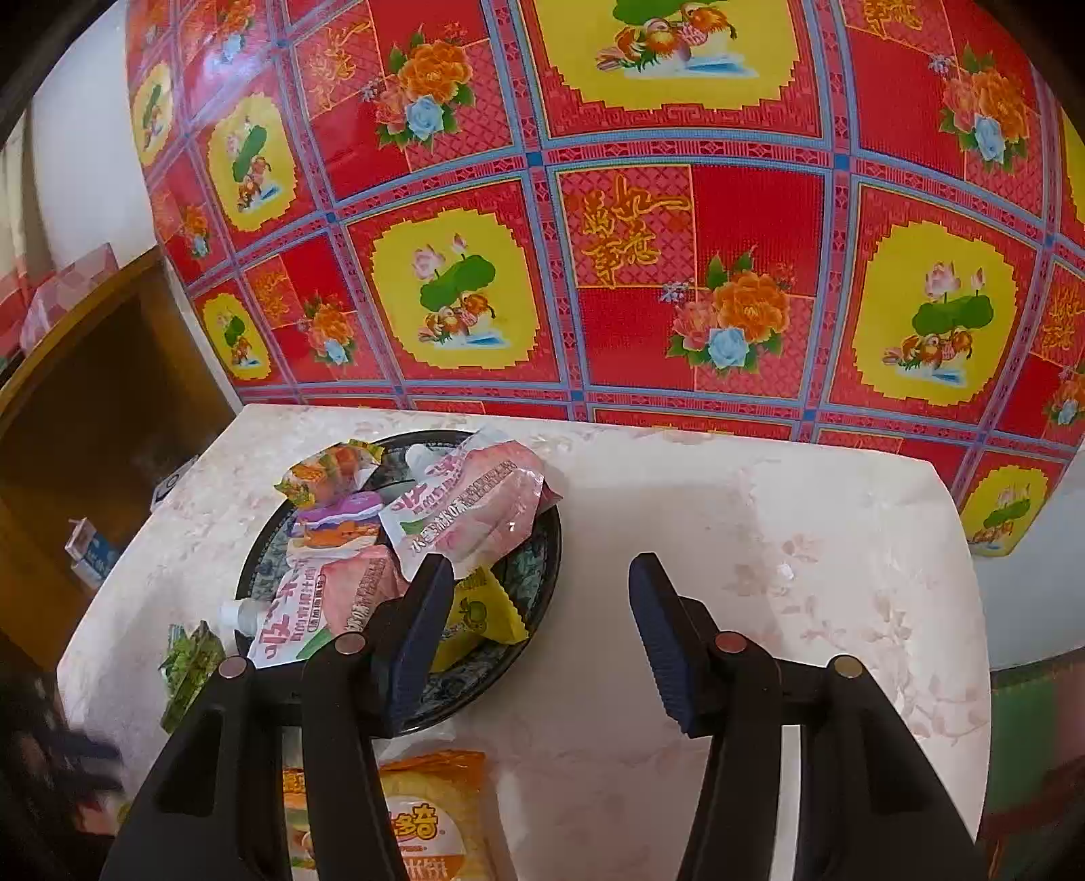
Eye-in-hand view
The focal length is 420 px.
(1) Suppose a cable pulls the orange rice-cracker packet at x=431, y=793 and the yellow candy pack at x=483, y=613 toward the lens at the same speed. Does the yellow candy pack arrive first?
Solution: no
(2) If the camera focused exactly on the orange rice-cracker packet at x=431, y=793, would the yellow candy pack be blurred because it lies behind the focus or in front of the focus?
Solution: behind the focus
